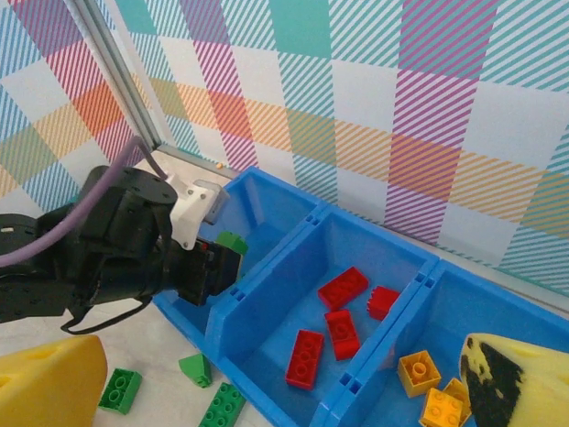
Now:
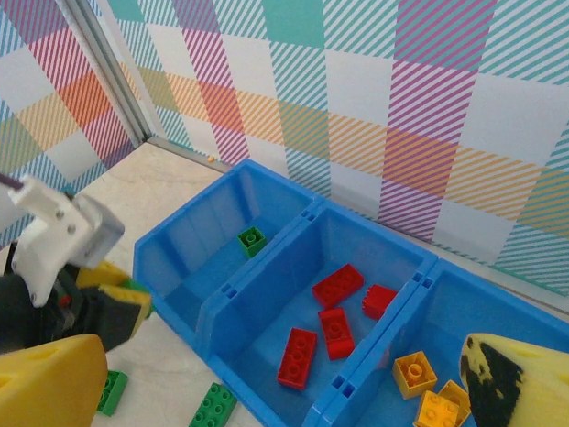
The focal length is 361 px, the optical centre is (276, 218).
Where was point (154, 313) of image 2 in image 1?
[163, 317]
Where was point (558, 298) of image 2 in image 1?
[562, 298]
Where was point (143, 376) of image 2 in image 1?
[156, 375]
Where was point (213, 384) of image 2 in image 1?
[223, 384]
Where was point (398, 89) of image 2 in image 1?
[402, 97]
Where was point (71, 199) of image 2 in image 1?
moved
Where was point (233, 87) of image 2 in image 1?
[242, 96]
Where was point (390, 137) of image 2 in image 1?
[395, 143]
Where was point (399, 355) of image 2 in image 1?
[404, 354]
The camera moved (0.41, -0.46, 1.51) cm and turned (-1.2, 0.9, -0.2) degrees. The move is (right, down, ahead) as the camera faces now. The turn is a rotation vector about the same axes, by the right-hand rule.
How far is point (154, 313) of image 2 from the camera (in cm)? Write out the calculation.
Same point in image 1: (163, 317)
Lens distortion: small
Without the rotation = (163, 317) rotated by (1.2, -0.9, 0.2) degrees = (157, 309)
Disparity in y = 309 - 313 = -4 px, too small to triangulate
Estimated depth: about 51.7 cm
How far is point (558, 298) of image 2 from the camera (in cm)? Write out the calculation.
Same point in image 1: (562, 298)
Lens distortion: small
Without the rotation = (562, 298) rotated by (1.2, -0.9, 0.2) degrees = (551, 290)
Disparity in y = 290 - 298 = -8 px, too small to triangulate
Estimated depth: about 46.4 cm
